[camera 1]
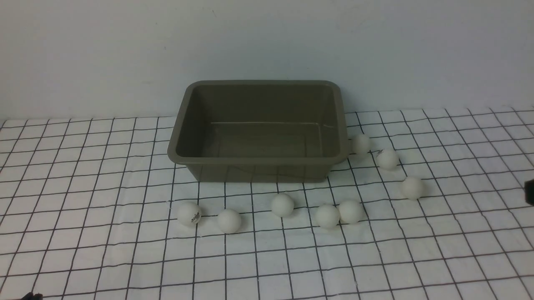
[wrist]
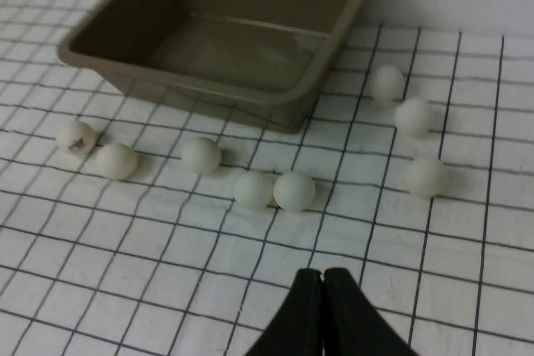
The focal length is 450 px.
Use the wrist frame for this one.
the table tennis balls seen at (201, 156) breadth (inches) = 1.6
